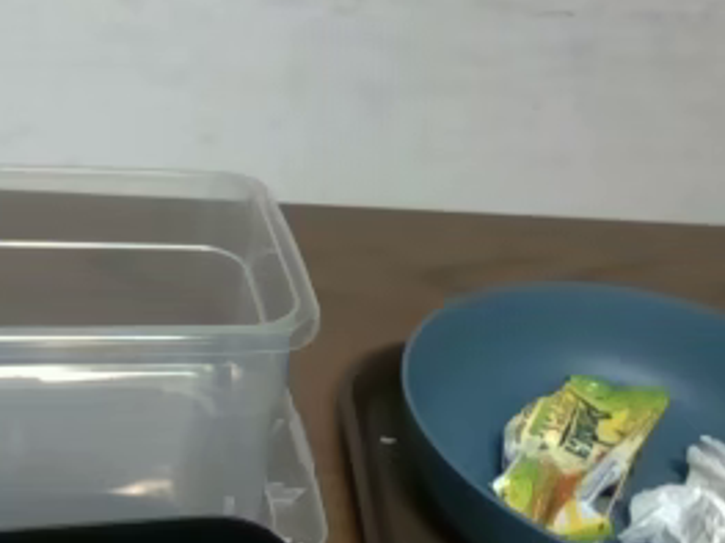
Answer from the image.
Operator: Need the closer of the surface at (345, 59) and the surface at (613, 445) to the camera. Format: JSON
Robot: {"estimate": "surface at (613, 445)"}
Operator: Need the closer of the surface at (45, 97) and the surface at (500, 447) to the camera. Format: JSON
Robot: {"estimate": "surface at (500, 447)"}
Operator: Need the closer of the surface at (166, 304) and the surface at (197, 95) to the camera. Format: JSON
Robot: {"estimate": "surface at (166, 304)"}
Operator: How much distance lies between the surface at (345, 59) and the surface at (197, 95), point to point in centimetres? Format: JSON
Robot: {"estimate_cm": 9.6}
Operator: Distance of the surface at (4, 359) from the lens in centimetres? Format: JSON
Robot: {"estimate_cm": 25.9}
